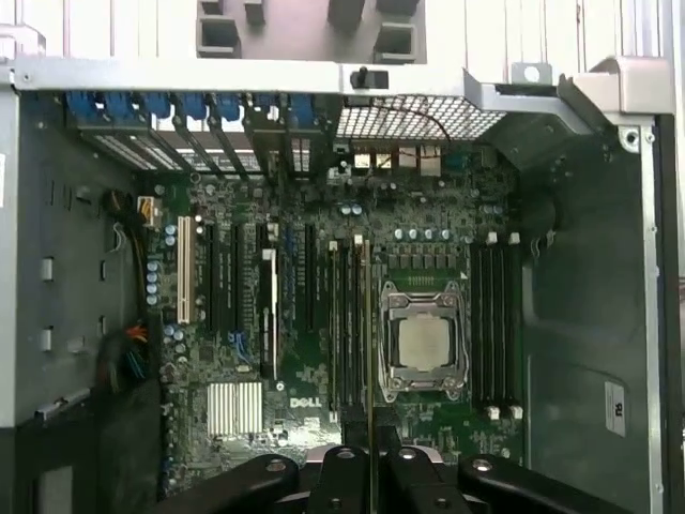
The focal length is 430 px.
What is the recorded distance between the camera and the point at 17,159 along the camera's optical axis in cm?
20.5

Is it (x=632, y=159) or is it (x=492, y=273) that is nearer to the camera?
(x=632, y=159)

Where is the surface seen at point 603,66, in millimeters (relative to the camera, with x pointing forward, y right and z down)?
(242, 151, -113)

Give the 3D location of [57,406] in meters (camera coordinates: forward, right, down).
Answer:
(0.232, -0.157, 0.079)

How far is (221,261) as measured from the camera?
35.5 centimetres

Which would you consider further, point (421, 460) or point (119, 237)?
point (119, 237)

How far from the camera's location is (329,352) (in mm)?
360

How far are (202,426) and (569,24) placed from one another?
1.648 feet

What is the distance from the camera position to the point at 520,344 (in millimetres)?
372

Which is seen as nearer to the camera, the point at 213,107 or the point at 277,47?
the point at 213,107

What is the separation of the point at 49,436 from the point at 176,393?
13.8 cm

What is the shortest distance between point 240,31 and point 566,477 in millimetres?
451

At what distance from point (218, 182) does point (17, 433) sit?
22.3cm

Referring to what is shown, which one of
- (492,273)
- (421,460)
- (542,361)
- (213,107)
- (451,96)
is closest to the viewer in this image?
(421,460)

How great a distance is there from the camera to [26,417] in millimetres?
210

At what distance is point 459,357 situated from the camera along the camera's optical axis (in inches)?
14.38

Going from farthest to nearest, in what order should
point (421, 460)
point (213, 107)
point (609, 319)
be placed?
point (609, 319), point (213, 107), point (421, 460)

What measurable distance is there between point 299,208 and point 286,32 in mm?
162

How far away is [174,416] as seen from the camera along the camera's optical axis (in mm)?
348

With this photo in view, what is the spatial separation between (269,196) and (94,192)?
131mm

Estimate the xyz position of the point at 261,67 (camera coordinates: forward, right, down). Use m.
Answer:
(0.212, -0.040, -0.098)

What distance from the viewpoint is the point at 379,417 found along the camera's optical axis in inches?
6.07

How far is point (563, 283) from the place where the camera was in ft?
1.053
